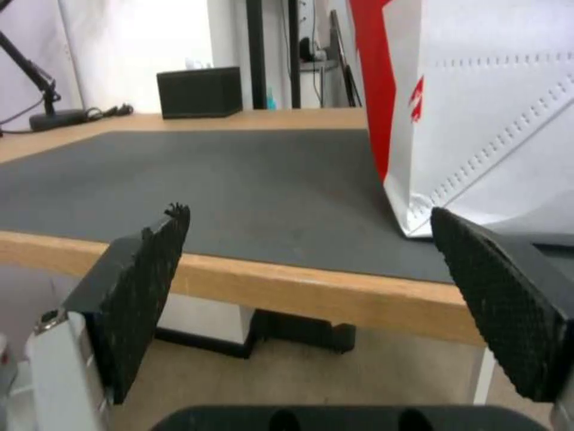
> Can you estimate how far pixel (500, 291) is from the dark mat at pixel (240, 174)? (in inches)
about 14.0 inches
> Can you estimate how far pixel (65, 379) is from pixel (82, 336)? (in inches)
about 0.4 inches
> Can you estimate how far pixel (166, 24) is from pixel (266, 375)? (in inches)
about 38.7 inches
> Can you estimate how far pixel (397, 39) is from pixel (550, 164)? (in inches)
about 4.9 inches
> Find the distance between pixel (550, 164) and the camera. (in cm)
about 20.0 centimetres
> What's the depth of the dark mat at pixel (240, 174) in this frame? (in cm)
about 40.9 centimetres
